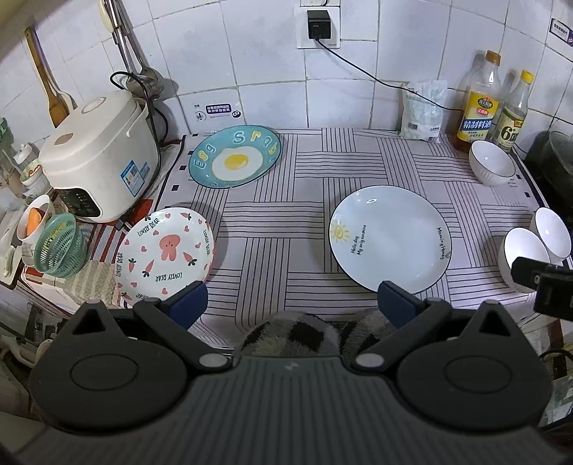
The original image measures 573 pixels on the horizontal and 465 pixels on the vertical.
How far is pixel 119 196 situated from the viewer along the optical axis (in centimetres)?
44.9

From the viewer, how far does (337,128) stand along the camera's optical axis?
0.599 metres

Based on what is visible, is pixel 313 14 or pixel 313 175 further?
pixel 313 175

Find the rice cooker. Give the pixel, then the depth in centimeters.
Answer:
[97,157], 37.4 centimeters

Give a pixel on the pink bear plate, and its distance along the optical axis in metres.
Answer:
(165, 254), 0.436 metres

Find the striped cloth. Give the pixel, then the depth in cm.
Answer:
[308, 200], 48.3 cm

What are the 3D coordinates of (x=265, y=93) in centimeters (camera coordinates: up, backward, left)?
(28.2, -54.6, 5.0)

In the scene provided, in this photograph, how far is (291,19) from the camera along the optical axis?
403 mm

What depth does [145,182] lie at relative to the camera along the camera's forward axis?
0.513 meters

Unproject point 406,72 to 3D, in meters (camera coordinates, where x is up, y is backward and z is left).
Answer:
(0.320, -0.471, -0.253)

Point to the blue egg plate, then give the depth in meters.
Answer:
[235, 156], 0.564 meters

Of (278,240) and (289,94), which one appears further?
(289,94)

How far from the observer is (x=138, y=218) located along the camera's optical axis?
1.631 ft

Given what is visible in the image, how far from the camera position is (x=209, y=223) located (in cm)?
47.3

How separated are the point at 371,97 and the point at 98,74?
662 millimetres

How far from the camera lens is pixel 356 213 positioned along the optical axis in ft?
1.438

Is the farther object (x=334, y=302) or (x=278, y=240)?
(x=278, y=240)

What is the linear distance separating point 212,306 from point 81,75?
648 mm

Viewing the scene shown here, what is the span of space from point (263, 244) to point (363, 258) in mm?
162

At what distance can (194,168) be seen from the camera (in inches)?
20.88

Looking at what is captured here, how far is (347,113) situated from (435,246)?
36.3cm
